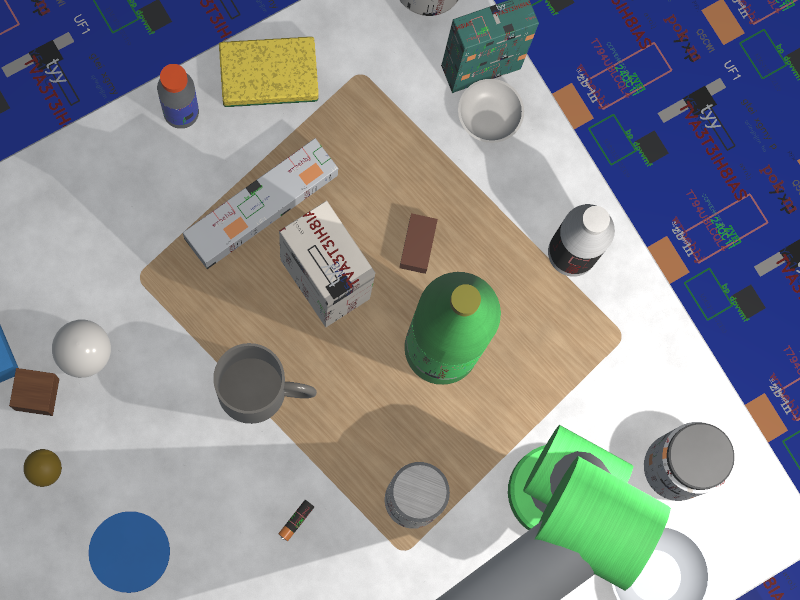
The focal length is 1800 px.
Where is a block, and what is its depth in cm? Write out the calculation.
Position in the image: (34, 392)
Edges: (12, 388), (56, 395)
Apparent span = sqrt((56 - 12)**2 + (395 - 388)**2) = 45 px
Physical span ~ 5.0 cm
Distance from the camera = focal length * physical span / apparent span = 1800 * 5.0 / 45 = 200.0 cm
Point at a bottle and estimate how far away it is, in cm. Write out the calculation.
Position in the image: (581, 240)
Edges: (560, 226), (602, 254)
Apparent span = sqrt((602 - 560)**2 + (254 - 226)**2) = 50 px
Physical span ~ 5.6 cm
Distance from the camera = focal length * physical span / apparent span = 1800 * 5.6 / 50 = 201.6 cm
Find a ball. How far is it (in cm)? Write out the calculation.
Position in the image: (42, 468)
Edges: (29, 454), (55, 480)
Apparent span = sqrt((55 - 29)**2 + (480 - 454)**2) = 37 px
Physical span ~ 4.2 cm
Distance from the camera = focal length * physical span / apparent span = 1800 * 4.2 / 37 = 204.3 cm
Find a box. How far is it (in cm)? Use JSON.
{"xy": [326, 263], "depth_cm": 197.1}
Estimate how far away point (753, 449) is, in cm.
212.1
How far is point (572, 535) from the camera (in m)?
1.50
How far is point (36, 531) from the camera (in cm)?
205.7
